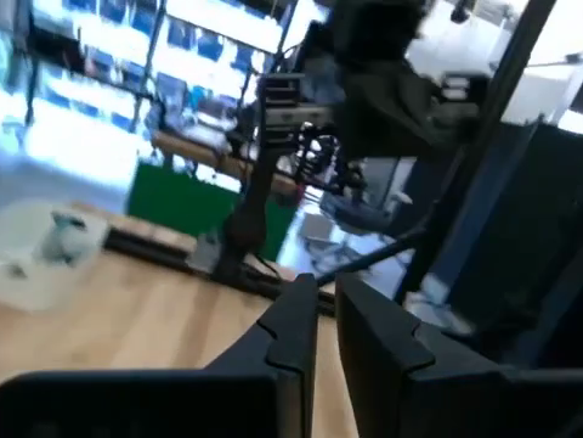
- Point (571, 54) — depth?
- Approx. 3895 mm
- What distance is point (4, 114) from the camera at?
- Approx. 3998 mm
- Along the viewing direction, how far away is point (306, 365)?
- Approx. 62 mm
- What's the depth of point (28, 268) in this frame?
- Approx. 500 mm
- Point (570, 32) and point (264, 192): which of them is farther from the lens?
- Point (570, 32)
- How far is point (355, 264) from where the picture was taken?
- Approx. 787 mm
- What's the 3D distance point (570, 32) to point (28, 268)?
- Approx. 4939 mm
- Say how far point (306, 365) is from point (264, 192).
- Approx. 683 mm
